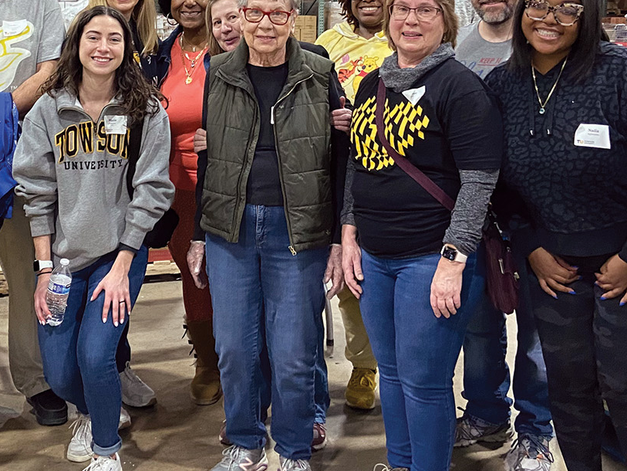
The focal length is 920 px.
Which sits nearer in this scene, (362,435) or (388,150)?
(388,150)

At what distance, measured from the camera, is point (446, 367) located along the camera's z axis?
264cm

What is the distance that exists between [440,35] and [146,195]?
3.56 ft

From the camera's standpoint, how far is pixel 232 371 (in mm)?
2992

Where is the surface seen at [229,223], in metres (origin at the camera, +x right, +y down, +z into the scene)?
(-0.26, -0.04, 2.85)

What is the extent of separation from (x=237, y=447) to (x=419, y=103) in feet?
4.52

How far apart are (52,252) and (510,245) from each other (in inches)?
58.3

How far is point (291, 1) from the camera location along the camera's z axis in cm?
278

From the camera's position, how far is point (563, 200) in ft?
7.99

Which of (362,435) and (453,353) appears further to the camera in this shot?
(362,435)

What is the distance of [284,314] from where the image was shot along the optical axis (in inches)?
114

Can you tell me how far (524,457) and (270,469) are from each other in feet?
2.92

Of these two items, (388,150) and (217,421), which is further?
(217,421)

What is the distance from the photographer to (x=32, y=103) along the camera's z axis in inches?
131

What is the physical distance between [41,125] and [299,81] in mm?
859

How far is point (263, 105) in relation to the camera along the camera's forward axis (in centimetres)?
283

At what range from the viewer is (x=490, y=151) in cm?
248

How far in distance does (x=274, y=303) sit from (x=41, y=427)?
1.31 meters

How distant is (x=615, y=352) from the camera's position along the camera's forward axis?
2.44m

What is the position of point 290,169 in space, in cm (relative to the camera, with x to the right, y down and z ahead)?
(-7, -20, 281)

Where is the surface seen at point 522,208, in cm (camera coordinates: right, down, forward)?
(58, -8, 259)
